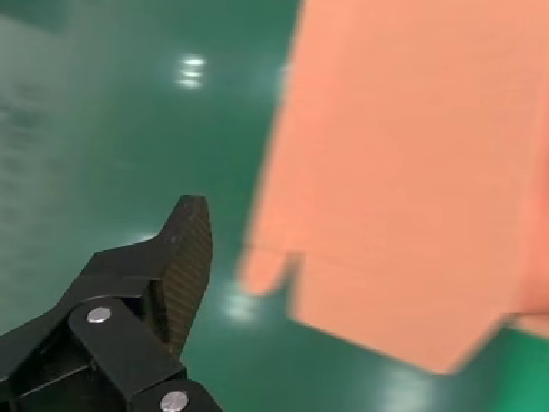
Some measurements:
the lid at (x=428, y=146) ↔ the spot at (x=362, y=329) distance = 15.7cm
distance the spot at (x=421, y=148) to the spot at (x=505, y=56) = 9.1cm
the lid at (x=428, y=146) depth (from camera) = 44.8cm
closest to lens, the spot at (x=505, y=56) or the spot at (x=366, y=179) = the spot at (x=505, y=56)
